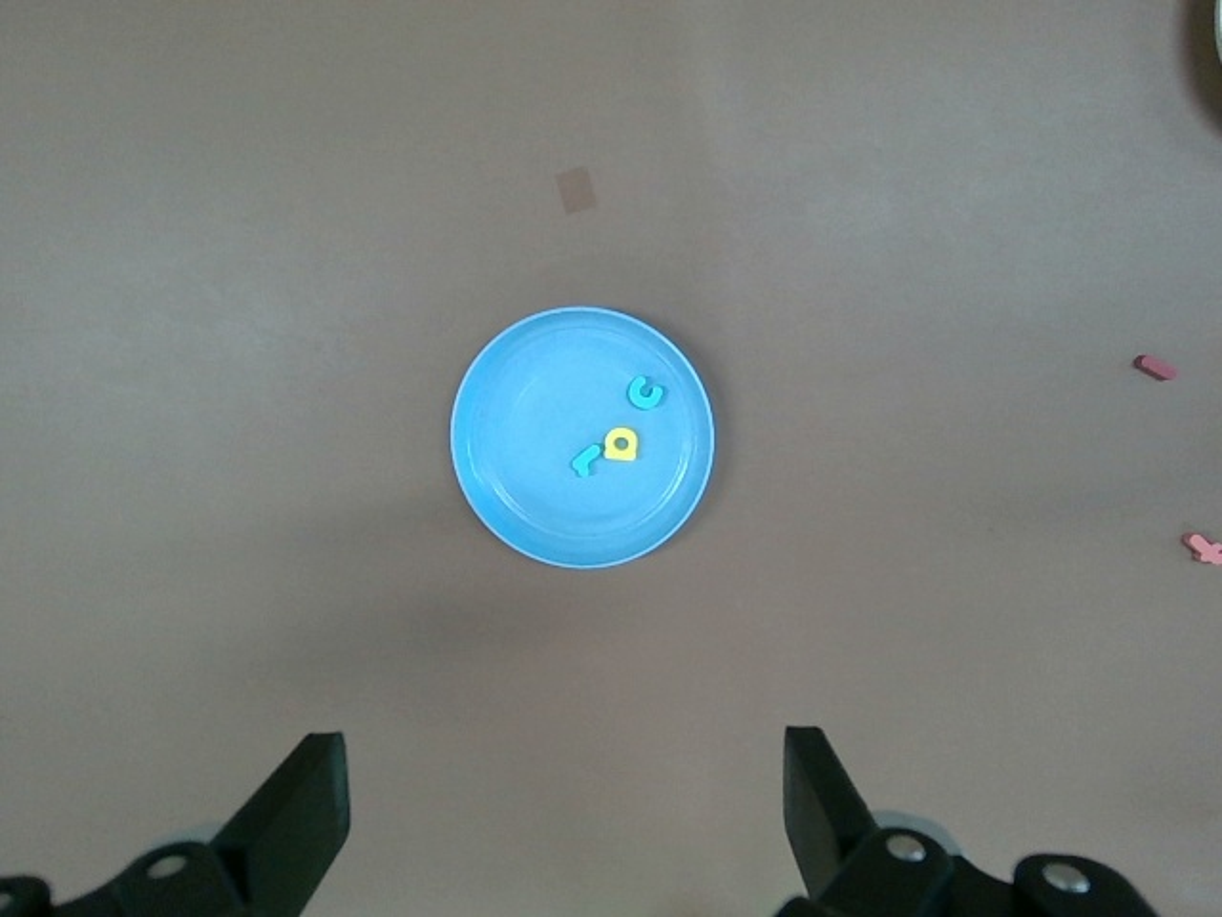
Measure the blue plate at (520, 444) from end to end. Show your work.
True size ≈ 19.9 cm
Edge pixels: (449, 438), (715, 438)
Size in the image = 715 − 449 = 266 px
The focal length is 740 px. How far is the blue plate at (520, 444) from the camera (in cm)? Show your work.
Distance from the camera = focal length × true size ÷ size in the image = 740 × 19.9 ÷ 266 = 55.4 cm
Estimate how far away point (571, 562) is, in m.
0.569
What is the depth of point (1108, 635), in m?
0.578
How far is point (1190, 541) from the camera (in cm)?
55.7
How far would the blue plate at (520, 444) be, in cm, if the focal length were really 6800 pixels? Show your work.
Distance from the camera = focal length × true size ÷ size in the image = 6800 × 19.9 ÷ 266 = 508.7 cm
